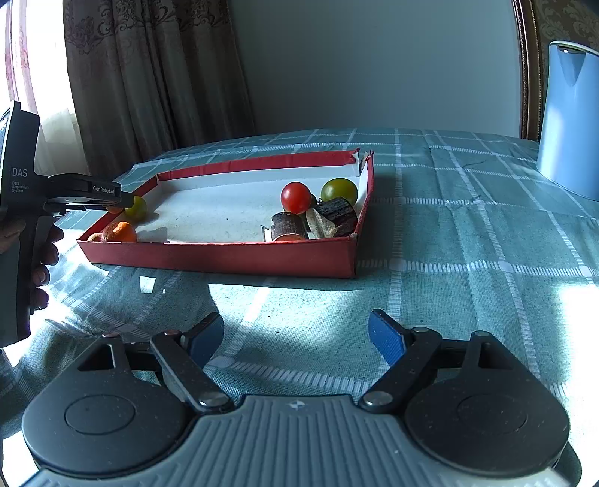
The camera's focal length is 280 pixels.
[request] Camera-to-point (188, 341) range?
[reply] 9.1 centimetres.
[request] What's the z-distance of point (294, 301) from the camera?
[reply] 18.6 centimetres.
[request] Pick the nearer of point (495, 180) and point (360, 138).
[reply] Point (495, 180).
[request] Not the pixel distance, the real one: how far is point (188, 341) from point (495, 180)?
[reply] 37.7 centimetres.
